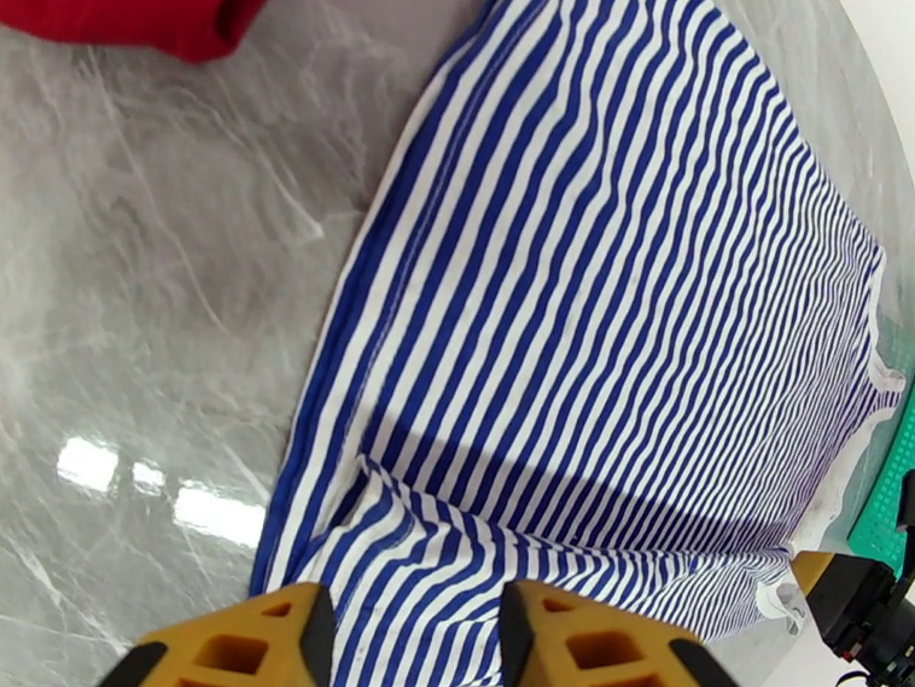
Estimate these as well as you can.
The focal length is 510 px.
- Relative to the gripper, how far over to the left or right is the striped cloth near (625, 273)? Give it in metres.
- Right: 0.070 m
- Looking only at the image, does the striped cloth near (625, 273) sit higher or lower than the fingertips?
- Higher
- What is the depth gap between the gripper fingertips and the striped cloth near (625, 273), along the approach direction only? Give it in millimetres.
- About 101 mm
